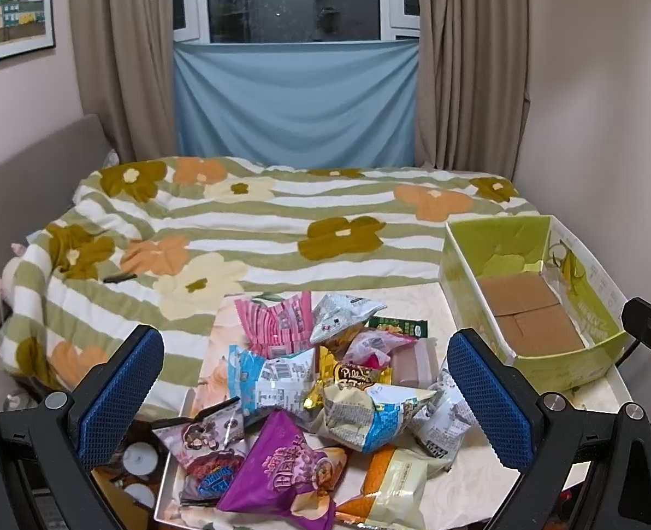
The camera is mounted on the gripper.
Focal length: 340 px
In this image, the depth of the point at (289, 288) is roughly 919 millimeters.
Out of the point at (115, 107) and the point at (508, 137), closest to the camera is the point at (115, 107).
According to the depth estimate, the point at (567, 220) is 1161 millimeters from the camera.
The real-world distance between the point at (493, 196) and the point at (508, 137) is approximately 400 millimeters.
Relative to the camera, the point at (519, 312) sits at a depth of 554 millimeters.
